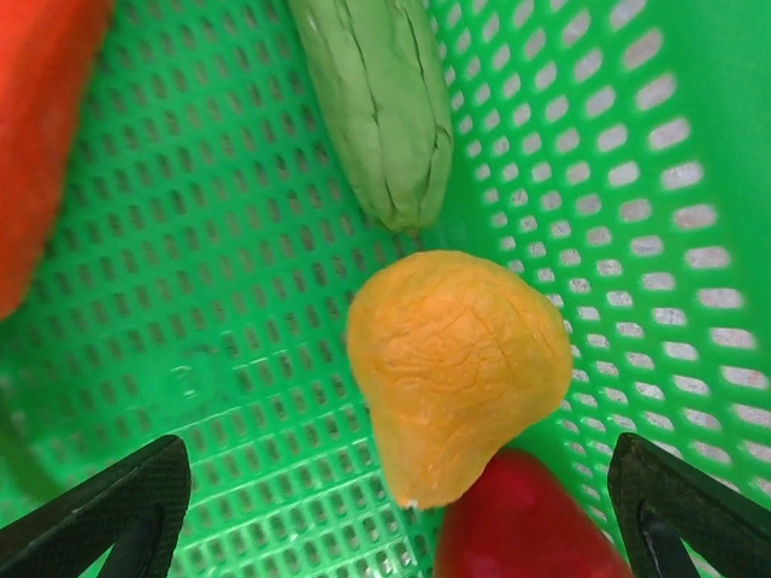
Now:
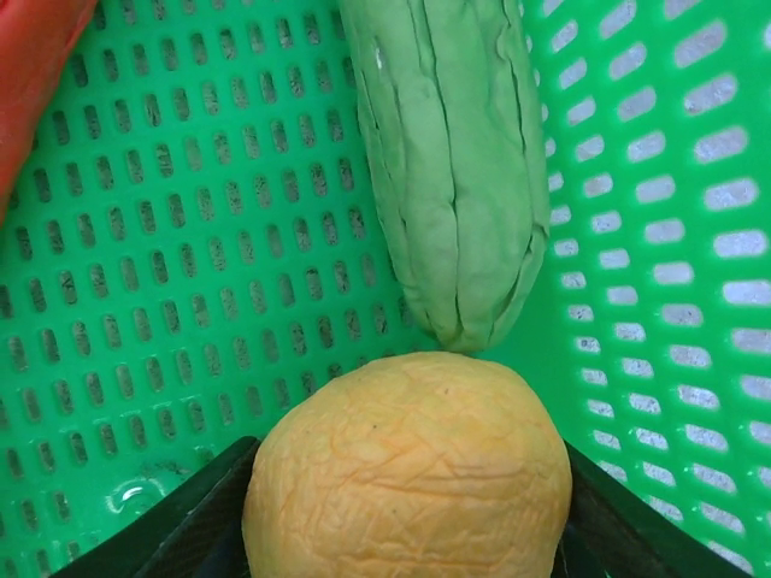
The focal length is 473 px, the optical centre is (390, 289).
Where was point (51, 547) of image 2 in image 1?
[126, 412]
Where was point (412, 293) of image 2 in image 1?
[358, 190]
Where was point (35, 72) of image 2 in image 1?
[76, 66]
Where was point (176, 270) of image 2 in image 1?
[191, 204]
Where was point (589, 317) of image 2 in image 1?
[496, 196]
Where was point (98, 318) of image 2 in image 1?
[139, 245]
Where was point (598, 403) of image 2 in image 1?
[514, 263]
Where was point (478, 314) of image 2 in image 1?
[404, 196]
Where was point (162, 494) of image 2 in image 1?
[200, 370]
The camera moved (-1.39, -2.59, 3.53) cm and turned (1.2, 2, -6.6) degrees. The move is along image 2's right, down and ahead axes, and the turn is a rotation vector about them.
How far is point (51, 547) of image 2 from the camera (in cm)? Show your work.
In image 1: (126, 412)
Lens distortion: small
With the camera's turn undone = (126, 412) rotated by (-1.2, -2, 6.6) degrees = (89, 392)
Disparity in y = 392 − 547 = -155 px
Pixels from centre = 392 − 289 = 103 px
Depth = (focal length × move down − pixels from centre × move ahead) / disparity = (473 × (-2.59) − 103 × 3.53) / (-155) = (-1225.07 − 363.59) / (-155) = -1588.66 / (-155) = 10.2 cm
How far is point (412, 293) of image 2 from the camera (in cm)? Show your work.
In image 1: (358, 190)
Lens distortion: small
With the camera's turn undone = (358, 190) rotated by (-1.2, -2, 6.6) degrees = (353, 196)
Disparity in y = 196 − 293 = -97 px
Pixels from centre = 196 − 289 = -93 px
Depth = (focal length × move down − pixels from centre × move ahead) / disparity = (473 × (-2.59) − (-93) × 3.53) / (-97) = (-1225.07 − (-328.29)) / (-97) = -896.78 / (-97) = 9.2 cm
